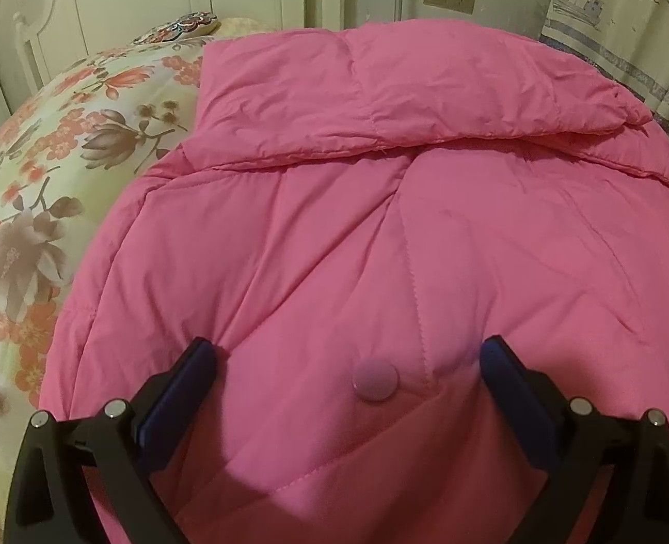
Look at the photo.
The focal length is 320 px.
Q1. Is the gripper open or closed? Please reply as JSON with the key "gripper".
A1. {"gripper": "open"}

Q2. camera to the point at (502, 175) distance pls
Reply in plain English.
A2. The distance between the lens and the point at (502, 175) is 15.4 cm.

Q3. How much farther into the scene does the point at (432, 287) lie than the point at (536, 398)? Reply in plain English.
A3. The depth gap between the point at (536, 398) and the farther point at (432, 287) is 4.4 cm.

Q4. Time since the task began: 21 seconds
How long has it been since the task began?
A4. It has been 21 seconds since the task began.

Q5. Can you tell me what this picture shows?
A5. A bright pink padded item, possibly a jacket, lies in front of two black gripper fingers, with flower-patterned fabric beside it and a pale panelled surface behind.

Q6. Quick one: depth of the point at (523, 175)? Reply in plain English.
A6. From the viewpoint of this photo, the point at (523, 175) is 15.8 cm away.

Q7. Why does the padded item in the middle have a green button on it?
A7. The button on it is actually pink, not green.

Q8. I'm trying to figure out if the pink snap button at pixel (376, 380) or the pink padded jacket at pixel (401, 232) is closer to the camera. Which? Reply in plain English.
A8. Between the pink padded jacket at pixel (401, 232) and the pink snap button at pixel (376, 380), the nearer to the camera turns out to be the pink snap button.

